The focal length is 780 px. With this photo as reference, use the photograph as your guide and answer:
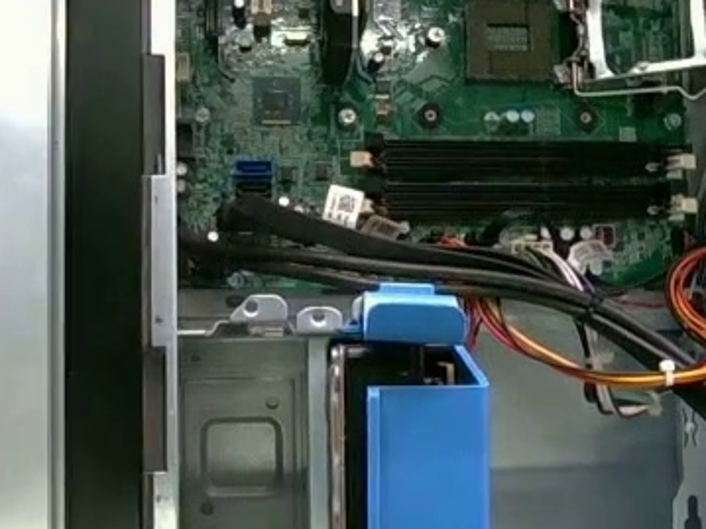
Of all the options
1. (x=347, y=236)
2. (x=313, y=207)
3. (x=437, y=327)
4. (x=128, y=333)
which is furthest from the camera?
(x=313, y=207)

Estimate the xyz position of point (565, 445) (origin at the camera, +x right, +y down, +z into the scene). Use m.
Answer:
(0.103, 0.088, 0.375)

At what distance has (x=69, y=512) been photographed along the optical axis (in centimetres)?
18.5

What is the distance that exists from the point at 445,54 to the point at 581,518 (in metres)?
0.232

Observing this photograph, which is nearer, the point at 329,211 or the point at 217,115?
the point at 329,211

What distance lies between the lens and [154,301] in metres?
0.199

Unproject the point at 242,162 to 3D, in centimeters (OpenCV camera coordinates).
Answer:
(-4.9, -4.5, 34.7)

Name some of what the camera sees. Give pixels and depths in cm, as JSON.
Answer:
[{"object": "disk", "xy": [349, 488], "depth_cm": 13.1}]

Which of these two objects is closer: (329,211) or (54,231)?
(329,211)

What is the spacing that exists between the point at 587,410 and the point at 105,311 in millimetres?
263

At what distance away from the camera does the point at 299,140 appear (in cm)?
35.9

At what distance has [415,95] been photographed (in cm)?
36.6

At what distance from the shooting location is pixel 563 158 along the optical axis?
36.6cm

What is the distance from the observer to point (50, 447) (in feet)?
1.150

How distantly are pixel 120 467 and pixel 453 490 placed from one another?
0.099 meters

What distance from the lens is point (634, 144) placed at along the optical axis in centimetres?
36.9

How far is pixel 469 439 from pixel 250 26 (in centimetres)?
28.3

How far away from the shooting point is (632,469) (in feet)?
1.238
